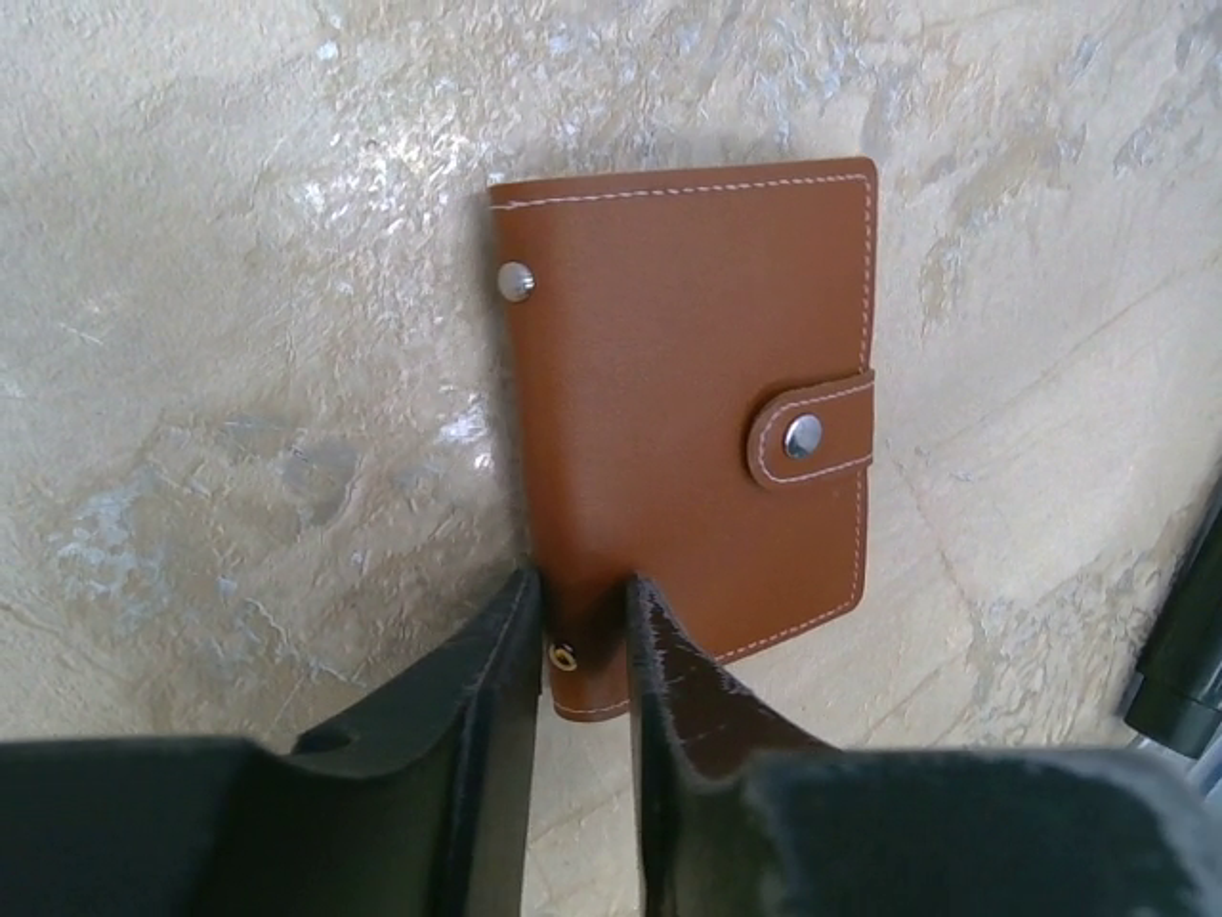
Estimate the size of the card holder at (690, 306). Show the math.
Actual size ≈ 10.0 cm
Edge pixels: (681, 171), (728, 659)
Size in pixels = √((728 − 681)² + (659 − 171)²) = 490 px
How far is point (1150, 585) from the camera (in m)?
0.28
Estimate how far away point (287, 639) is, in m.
0.13
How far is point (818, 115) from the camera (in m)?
0.16
